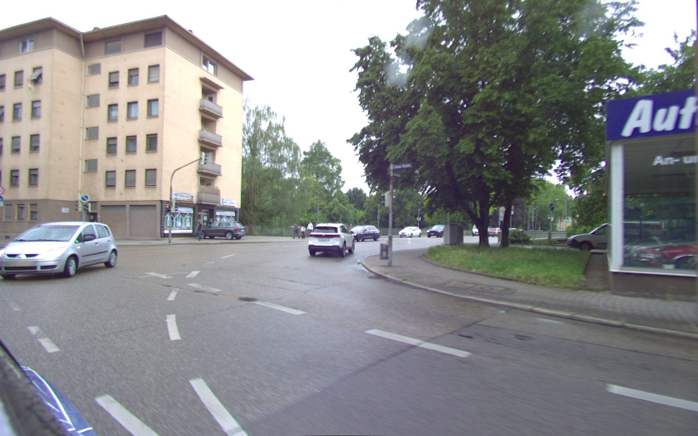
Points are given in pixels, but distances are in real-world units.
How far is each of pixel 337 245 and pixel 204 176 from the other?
73.6ft

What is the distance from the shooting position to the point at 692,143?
8357mm

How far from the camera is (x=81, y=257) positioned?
10943 mm

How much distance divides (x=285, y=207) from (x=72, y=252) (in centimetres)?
4111

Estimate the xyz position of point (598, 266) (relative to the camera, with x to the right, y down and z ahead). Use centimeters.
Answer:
(1047, 196, 1489)

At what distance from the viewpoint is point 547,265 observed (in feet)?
36.6

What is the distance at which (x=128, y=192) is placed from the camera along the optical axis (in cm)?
3080

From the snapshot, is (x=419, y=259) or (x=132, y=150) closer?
(x=419, y=259)

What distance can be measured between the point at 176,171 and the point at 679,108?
31916 millimetres

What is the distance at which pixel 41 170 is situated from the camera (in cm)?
3055

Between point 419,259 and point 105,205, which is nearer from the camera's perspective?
point 419,259

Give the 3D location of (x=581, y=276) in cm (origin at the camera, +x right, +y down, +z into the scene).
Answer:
(624, 153, 953)

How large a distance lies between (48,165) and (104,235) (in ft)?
82.0

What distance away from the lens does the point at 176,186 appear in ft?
103

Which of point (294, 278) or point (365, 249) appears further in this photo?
point (365, 249)

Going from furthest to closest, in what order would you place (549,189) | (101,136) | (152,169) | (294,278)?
(101,136)
(152,169)
(549,189)
(294,278)

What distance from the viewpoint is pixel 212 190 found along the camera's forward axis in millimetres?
34966

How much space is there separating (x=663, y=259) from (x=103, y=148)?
3761cm

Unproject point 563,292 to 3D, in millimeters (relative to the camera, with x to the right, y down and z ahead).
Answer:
(5432, 1825, 8953)

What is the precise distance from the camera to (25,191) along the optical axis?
31.0 meters

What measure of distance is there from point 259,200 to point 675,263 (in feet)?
153

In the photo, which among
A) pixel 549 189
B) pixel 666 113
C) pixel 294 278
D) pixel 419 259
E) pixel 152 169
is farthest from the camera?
pixel 152 169

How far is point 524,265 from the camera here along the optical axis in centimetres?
1130
